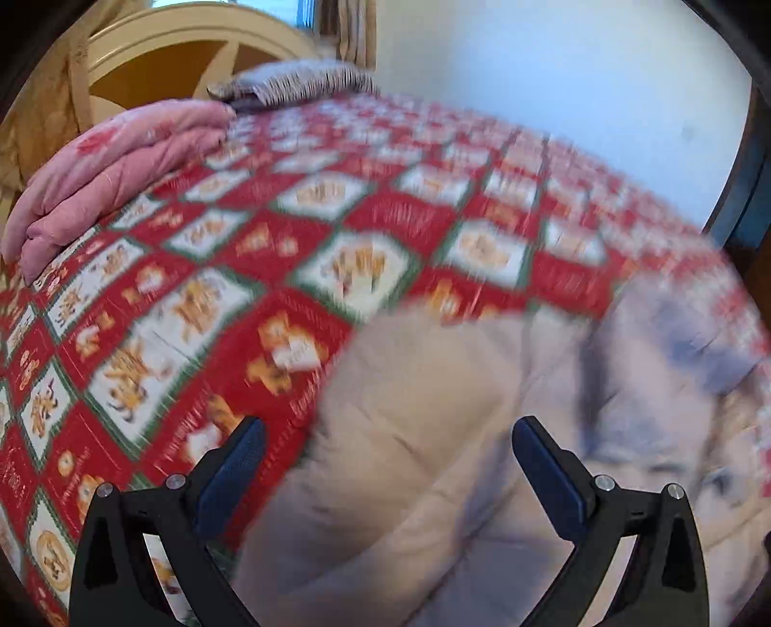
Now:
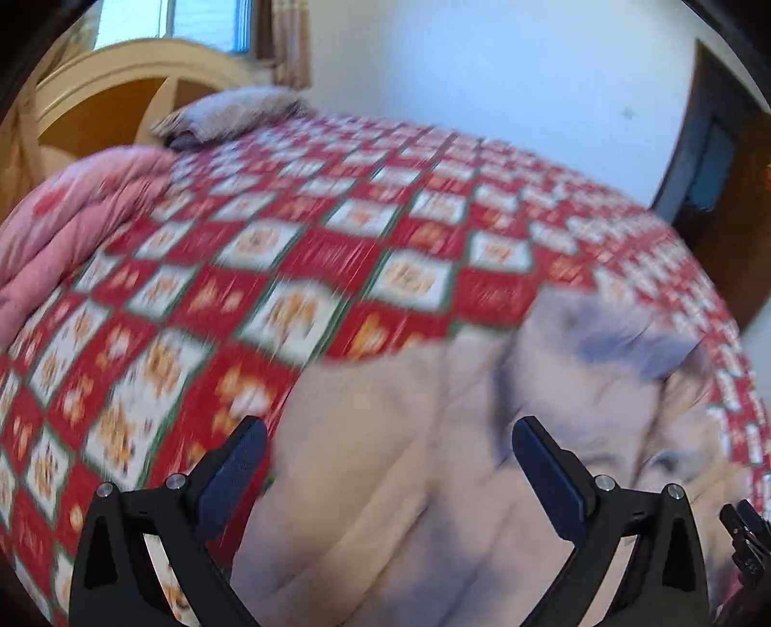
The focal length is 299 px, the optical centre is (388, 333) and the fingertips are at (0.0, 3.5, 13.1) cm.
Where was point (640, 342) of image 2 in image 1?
[707, 352]
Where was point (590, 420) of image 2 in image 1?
[666, 424]
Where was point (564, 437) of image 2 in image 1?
[646, 435]
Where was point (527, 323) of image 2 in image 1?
[619, 307]
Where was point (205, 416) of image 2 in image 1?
[238, 364]
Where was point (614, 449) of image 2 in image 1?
[677, 459]
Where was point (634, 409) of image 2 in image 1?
[695, 421]
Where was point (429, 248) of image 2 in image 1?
[503, 225]
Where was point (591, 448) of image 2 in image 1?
[664, 454]
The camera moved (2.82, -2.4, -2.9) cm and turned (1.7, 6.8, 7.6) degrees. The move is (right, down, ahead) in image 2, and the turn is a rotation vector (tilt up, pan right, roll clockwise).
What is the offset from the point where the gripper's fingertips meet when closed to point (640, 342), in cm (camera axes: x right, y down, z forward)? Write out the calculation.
In image 1: (707, 352)
Lens distortion: too large to triangulate
Estimated depth ≈ 21.4 cm
Right of the camera ≈ 24.7 cm
Down from the camera ≈ 0.9 cm
From the fingertips = (right, down, depth) − fingertips = (24.7, 0.9, 21.4) − (0.0, 3.5, 13.1) = (24.7, -2.6, 8.3) cm
Between the fingers? no
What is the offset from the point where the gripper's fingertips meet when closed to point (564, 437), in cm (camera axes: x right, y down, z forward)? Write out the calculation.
In image 1: (646, 435)
Lens distortion: too large to triangulate
Estimated depth ≈ 16.4 cm
Right of the camera ≈ 11.7 cm
Down from the camera ≈ 6.9 cm
From the fingertips = (right, down, depth) − fingertips = (11.7, 6.9, 16.4) − (0.0, 3.5, 13.1) = (11.7, 3.4, 3.3) cm
Between the fingers? no
